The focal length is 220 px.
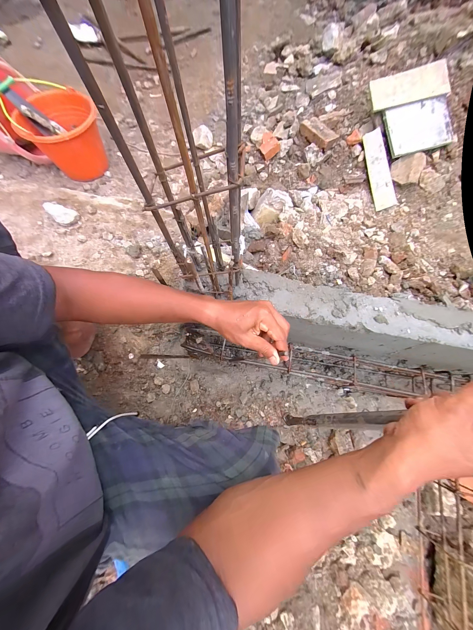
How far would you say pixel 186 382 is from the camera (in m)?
0.725

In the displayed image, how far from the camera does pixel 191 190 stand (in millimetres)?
269

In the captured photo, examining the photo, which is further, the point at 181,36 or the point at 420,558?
the point at 181,36

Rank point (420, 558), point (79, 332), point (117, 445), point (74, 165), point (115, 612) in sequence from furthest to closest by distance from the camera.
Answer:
1. point (74, 165)
2. point (420, 558)
3. point (79, 332)
4. point (117, 445)
5. point (115, 612)

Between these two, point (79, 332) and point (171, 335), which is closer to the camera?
point (79, 332)

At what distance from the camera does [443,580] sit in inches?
24.71

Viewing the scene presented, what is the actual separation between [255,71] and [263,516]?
1.717 meters

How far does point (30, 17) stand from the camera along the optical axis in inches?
44.22

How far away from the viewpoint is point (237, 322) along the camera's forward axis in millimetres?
334

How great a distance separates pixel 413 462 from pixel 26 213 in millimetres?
1166

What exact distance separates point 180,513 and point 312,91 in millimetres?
1494

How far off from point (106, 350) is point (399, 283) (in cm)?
96.6

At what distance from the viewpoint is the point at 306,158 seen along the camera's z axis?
0.934 m

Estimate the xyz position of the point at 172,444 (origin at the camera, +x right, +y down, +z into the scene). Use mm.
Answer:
(-101, 204, 344)

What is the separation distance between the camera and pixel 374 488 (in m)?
0.211

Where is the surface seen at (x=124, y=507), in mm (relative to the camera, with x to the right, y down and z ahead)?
(-163, 280, 317)

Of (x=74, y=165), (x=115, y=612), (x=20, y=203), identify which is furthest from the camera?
(x=74, y=165)

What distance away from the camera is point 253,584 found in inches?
7.95

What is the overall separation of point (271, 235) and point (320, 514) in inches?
29.32

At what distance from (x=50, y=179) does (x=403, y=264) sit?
1398mm

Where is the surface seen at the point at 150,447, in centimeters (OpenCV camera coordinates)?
(-13.3, 20.5, 33.9)

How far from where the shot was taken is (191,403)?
694 millimetres

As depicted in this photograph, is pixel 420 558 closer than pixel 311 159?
Yes
